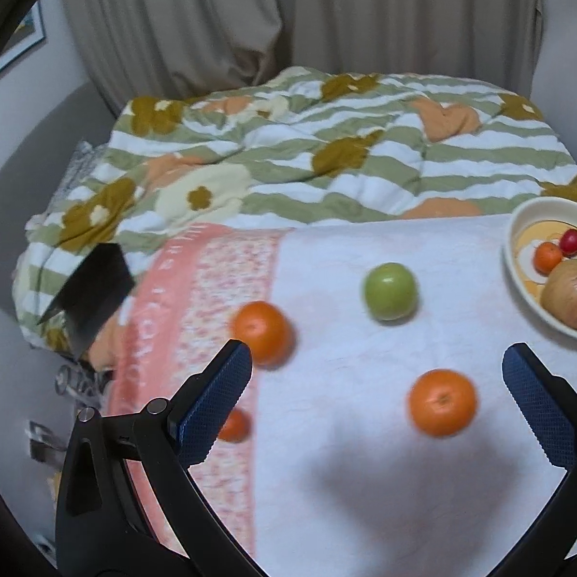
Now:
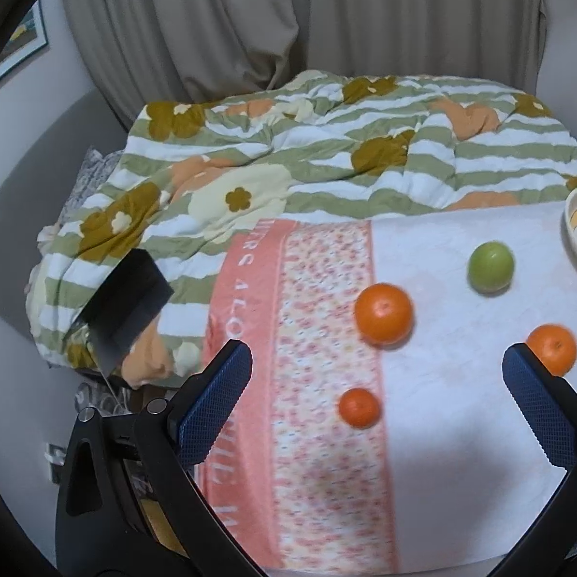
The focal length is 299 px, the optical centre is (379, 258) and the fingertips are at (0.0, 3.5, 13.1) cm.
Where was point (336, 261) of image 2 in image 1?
[239, 272]
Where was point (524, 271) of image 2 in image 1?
[440, 297]
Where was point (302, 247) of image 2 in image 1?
[215, 255]
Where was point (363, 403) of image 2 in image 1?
[234, 418]
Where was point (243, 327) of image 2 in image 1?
[154, 329]
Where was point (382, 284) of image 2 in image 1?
[260, 302]
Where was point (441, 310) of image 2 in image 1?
[328, 335]
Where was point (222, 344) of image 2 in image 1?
[136, 343]
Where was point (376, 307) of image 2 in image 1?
[247, 325]
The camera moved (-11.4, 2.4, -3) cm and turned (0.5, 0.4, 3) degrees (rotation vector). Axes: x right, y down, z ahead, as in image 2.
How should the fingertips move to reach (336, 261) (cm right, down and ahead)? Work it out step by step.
Same point in image 1: (239, 272)
Lens distortion: too large to triangulate
Depth by eye ≈ 35.2 cm
Right of the camera = (x − centre x) × depth / focal length = (336 − 379) × 35.2 / 299 = -5.1 cm
Down from the camera = (y − centre y) × depth / focal length = (261 − 258) × 35.2 / 299 = 0.4 cm
From the fingertips = (right, down, depth) − fingertips = (-5.1, 0.4, 35.2) − (0.0, 3.5, 13.1) = (-5.1, -3.1, 22.1) cm
Would closing now pinch that exact spot? no
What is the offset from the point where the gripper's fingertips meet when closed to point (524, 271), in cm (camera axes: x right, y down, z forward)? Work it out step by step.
Same point in image 1: (440, 297)
Lens distortion: too large to triangulate
Depth by eye ≈ 33.2 cm
Right of the camera ≈ 17.7 cm
Down from the camera ≈ 1.6 cm
From the fingertips = (right, down, depth) − fingertips = (17.7, 1.6, 33.2) − (0.0, 3.5, 13.1) = (17.7, -1.9, 20.1) cm
Would closing now pinch that exact spot? no
